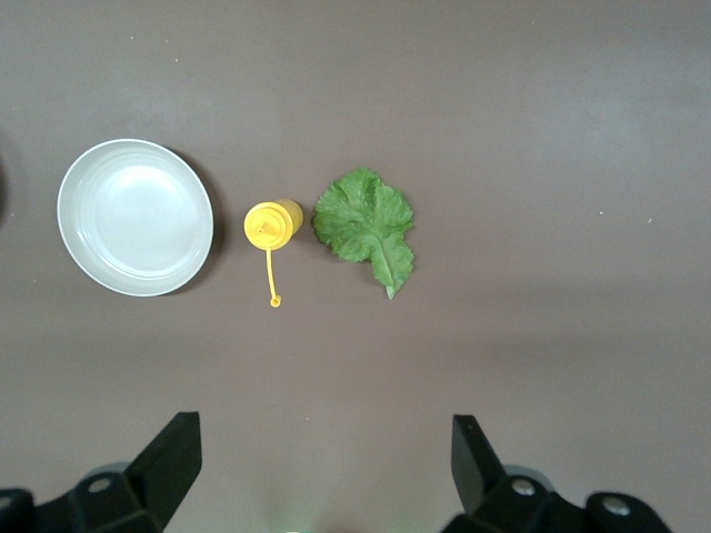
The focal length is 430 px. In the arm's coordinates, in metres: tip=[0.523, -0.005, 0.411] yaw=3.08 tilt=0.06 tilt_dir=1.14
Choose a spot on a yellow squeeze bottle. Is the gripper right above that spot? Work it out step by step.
Yellow squeeze bottle: pixel (272, 222)
Where the gripper would land: (353, 262)
Offset right in the picture: about -0.074 m
Offset up in the picture: about 0.061 m
Picture right, in the arm's axes = (cos(yaw), sin(yaw)) = (cos(3.08), sin(3.08)) = (-0.998, 0.062)
Picture up, in the arm's axes = (-sin(yaw), cos(yaw)) = (-0.062, -0.998)
Move = offset right * picture right + offset up * picture up = -0.074 * (-0.998, 0.062) + 0.061 * (-0.062, -0.998) = (0.070, -0.065) m
Target = tip + move = (0.523, -0.005) + (0.070, -0.065) = (0.593, -0.070) m
Distance to move = sqrt(0.070^2 + (-0.065)^2) = 0.096 m
Lined up (within 0.02 m)? 0.096 >= 0.02, so no
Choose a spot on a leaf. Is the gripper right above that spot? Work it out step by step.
Leaf: pixel (363, 215)
Where the gripper would land: (353, 262)
Offset right in the picture: about 0.013 m
Offset up in the picture: about 0.059 m
Picture right, in the arm's axes = (cos(yaw), sin(yaw)) = (cos(3.08), sin(3.08)) = (-0.998, 0.062)
Picture up, in the arm's axes = (-sin(yaw), cos(yaw)) = (-0.062, -0.998)
Move = offset right * picture right + offset up * picture up = 0.013 * (-0.998, 0.062) + 0.059 * (-0.062, -0.998) = (-0.017, -0.058) m
Target = tip + move = (0.523, -0.005) + (-0.017, -0.058) = (0.506, -0.063) m
Distance to move = sqrt((-0.017)^2 + (-0.058)^2) = 0.060 m
Lined up (within 0.02 m)? 0.060 >= 0.02, so no
